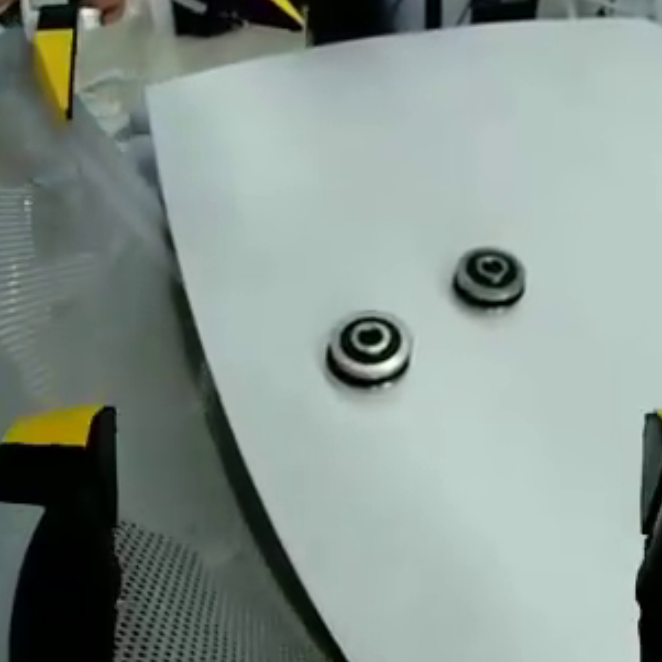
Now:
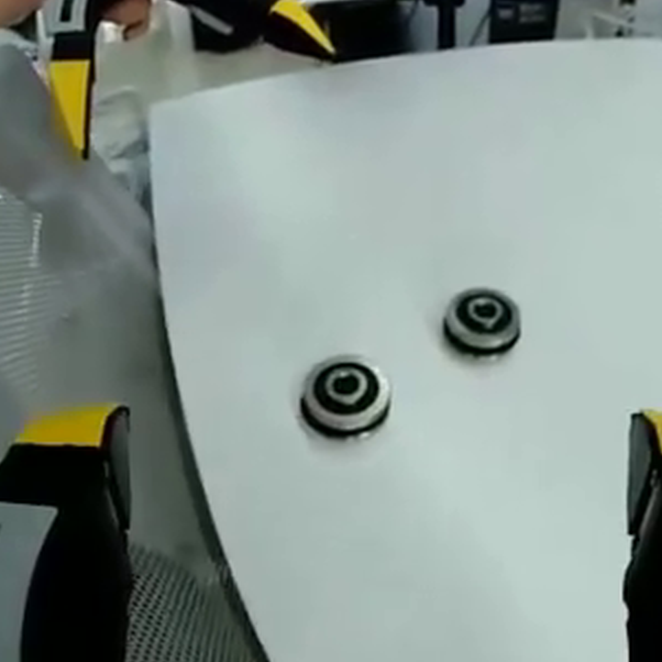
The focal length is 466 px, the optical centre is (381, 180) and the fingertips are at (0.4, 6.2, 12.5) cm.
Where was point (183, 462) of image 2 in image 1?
[207, 420]
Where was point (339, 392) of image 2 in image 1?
[364, 344]
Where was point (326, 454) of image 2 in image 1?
[353, 403]
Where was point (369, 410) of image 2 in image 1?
[392, 360]
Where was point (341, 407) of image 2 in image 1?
[367, 358]
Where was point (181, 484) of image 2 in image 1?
[211, 443]
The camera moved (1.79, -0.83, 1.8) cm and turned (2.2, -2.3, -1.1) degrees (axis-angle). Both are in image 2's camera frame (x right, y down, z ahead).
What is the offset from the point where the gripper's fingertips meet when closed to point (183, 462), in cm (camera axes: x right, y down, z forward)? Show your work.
Match in image 1: (207, 420)
Lens distortion: too large to triangulate
Estimated depth ~ 18.7 cm
Right of the camera ~ -9.9 cm
Down from the camera ~ 14.1 cm
Offset = (right, down, depth) - fingertips = (-9.9, 14.1, 18.7) - (0.4, 6.2, 12.5) = (-10.3, 7.9, 6.2) cm
Between the fingers? no
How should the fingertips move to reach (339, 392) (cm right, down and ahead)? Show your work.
Match in image 1: (364, 344)
Lens distortion: large, but it mostly cancels out here
With the camera's turn undone = (364, 344) rotated by (-2.2, 2.3, 1.1) degrees = (379, 364)
Disparity in x = 379 - 339 = 40 px
Pixels from centre = 379 - 381 = -2 px
Depth = (focal length * move right - pixels from centre * move ahead) / disparity = (466 * 1.79 - (-2) * 1.8) / 40 = (834.14 - (-3.6)) / 40 = 837.74 / 40 = 20.9 cm
Right of the camera ~ -2.0 cm
Down from the camera ~ 10.3 cm
Offset = (right, down, depth) - fingertips = (-2.0, 10.3, 20.9) - (0.4, 6.2, 12.5) = (-2.4, 4.1, 8.4) cm
Between the fingers? no
